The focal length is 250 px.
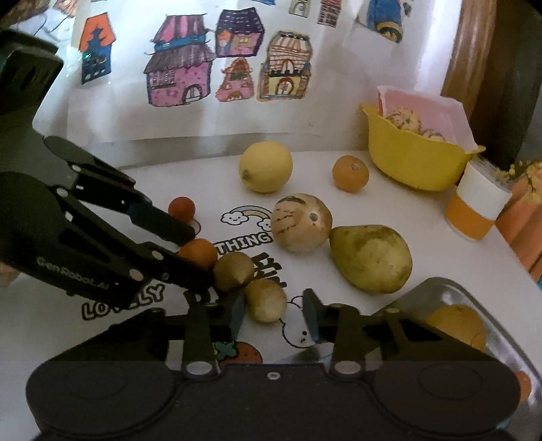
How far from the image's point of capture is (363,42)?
0.981 feet

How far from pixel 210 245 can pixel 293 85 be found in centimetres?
25.3

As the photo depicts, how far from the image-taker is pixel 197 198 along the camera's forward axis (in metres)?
0.250

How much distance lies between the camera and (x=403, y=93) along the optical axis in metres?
0.309

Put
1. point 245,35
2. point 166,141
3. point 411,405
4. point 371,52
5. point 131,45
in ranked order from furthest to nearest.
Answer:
point 371,52 > point 166,141 > point 245,35 > point 131,45 > point 411,405

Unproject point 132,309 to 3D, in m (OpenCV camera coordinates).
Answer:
(-0.095, 0.050, 0.145)

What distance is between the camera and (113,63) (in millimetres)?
182

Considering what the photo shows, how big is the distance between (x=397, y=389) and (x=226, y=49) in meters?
0.311

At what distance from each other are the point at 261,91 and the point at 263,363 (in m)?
0.296

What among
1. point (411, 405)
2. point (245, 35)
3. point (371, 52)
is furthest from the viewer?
point (371, 52)

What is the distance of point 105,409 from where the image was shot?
0.034 metres

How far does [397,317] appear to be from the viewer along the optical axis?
0.080 meters

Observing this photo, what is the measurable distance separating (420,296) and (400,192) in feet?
0.677

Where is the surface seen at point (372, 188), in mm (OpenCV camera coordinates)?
(140, -64, 334)

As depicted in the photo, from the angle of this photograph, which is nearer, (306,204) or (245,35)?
(306,204)

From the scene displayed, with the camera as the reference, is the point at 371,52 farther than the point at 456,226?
Yes

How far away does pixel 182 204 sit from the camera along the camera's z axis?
20.8 centimetres

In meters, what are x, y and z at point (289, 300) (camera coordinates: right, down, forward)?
(0.011, 0.047, 0.176)

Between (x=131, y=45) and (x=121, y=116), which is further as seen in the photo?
(x=121, y=116)

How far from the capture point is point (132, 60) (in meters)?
0.190

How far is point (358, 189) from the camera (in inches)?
11.93

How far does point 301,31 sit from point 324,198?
0.744ft
